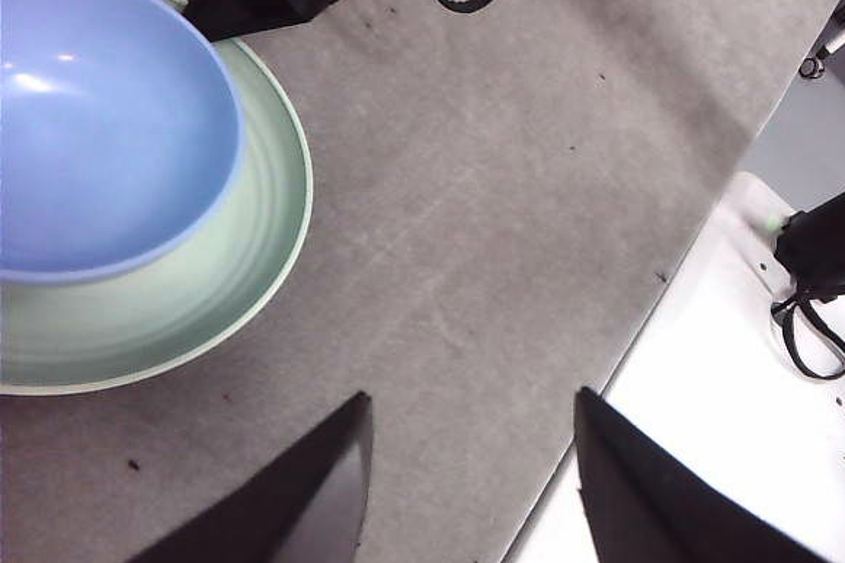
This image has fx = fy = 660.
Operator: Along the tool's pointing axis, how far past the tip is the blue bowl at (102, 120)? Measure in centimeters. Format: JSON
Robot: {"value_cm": 18.4}
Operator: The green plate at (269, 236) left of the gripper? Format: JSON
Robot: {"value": true}
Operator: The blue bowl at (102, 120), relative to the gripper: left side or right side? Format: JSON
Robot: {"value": "left"}
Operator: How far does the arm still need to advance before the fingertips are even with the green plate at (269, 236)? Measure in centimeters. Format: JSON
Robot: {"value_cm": 19.4}
